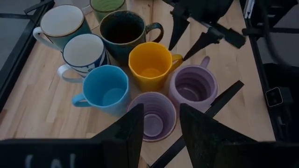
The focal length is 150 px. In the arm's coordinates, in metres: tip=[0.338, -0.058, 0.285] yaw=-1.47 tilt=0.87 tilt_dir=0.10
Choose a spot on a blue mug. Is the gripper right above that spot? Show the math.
Blue mug: at (107, 88)
Where the gripper would land: (158, 143)
Error right in the image ≈ -0.114 m
Error up in the image ≈ 0.132 m
Image right, in the arm's axes = (cos(yaw), sin(yaw)) = (cos(-1.47), sin(-1.47)) = (0.101, -0.995)
Image up, in the arm's axes = (-sin(yaw), cos(yaw)) = (0.995, 0.101)
Move = error right × image right + error up × image up = -0.114 × (0.101, -0.995) + 0.132 × (0.995, 0.101) = (0.120, 0.127) m
New position = tip + move = (0.338, -0.058) + (0.120, 0.127) = (0.458, 0.069) m
Distance to move = √(0.120² + 0.127²) = 0.175 m
Lined up (within 0.02 m)? 0.175 ≥ 0.02, so no
